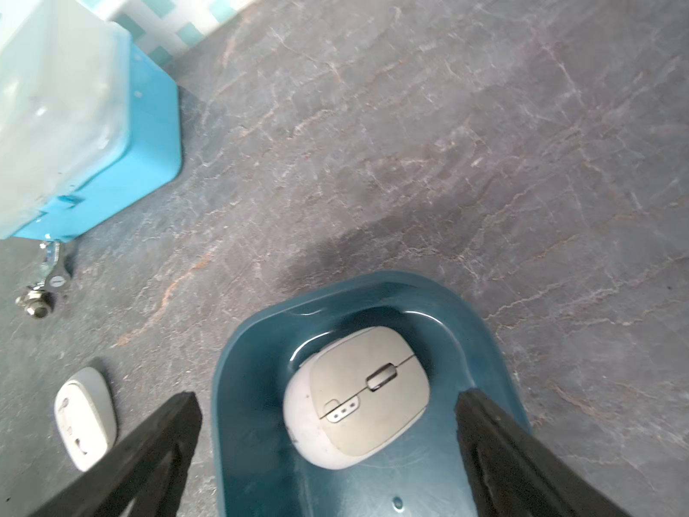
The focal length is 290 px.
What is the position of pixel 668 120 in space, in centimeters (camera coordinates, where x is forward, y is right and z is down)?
(17.4, 18.3, -7.3)

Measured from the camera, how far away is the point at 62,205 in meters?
0.30

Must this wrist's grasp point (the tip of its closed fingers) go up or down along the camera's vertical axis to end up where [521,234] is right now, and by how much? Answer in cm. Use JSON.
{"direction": "up", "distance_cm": 6.2}

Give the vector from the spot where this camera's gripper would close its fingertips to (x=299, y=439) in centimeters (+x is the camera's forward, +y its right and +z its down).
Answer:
(8.8, -2.4, 5.9)

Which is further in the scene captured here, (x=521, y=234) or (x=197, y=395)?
(x=197, y=395)

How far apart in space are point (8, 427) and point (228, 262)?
0.43 m

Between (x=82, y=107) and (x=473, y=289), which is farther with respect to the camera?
(x=82, y=107)

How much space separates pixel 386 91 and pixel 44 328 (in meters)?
0.54

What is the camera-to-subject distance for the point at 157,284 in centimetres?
31.2

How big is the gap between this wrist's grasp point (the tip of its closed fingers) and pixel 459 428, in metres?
0.04

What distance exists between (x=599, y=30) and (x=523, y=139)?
7.8 centimetres

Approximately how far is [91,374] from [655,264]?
486mm

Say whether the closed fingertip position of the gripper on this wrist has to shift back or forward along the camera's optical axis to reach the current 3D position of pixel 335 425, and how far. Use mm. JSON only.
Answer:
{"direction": "forward", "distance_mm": 75}

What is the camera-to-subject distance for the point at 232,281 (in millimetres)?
272

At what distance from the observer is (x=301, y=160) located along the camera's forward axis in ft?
0.87

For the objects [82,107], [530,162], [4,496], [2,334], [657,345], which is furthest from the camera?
[2,334]

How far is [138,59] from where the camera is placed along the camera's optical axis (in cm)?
29.8

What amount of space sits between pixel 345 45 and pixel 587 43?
182 millimetres

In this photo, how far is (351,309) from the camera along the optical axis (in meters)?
0.20

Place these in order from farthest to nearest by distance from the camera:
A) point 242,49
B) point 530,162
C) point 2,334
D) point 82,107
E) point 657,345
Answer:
point 2,334, point 242,49, point 82,107, point 530,162, point 657,345

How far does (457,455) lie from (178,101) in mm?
442

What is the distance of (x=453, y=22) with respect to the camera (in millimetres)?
231

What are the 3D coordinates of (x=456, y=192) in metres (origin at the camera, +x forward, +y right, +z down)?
(0.209, 0.078, -0.044)

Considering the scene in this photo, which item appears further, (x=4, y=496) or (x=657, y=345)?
(x=4, y=496)

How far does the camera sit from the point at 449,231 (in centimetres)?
20.7

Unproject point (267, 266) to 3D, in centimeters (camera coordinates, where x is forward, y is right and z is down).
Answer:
(26.0, -7.1, 0.6)

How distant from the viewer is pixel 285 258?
0.25 metres
